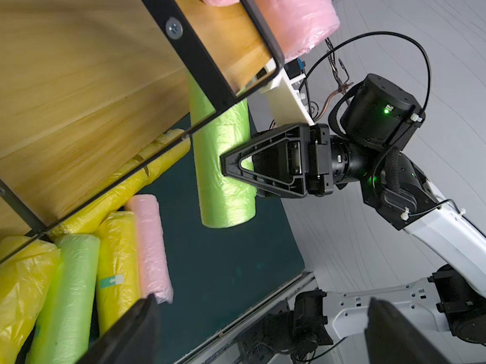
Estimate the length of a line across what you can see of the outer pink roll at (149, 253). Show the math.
Actual span ≈ 14.5 cm
Opposite edges: (140, 194), (158, 301)
Span in pixels = sqrt((158 - 140)^2 + (301 - 194)^2) = 109 px
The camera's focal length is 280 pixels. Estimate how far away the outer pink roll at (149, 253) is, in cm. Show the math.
Distance from the camera = focal length * actual span / span in pixels = 280 * 14.5 / 109 = 37.2 cm
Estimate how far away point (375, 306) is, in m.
0.090
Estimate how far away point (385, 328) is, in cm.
8.5
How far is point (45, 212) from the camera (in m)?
0.197
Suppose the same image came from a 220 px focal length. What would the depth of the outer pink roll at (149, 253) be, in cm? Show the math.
Distance from the camera = focal length * actual span / span in pixels = 220 * 14.5 / 109 = 29.3 cm
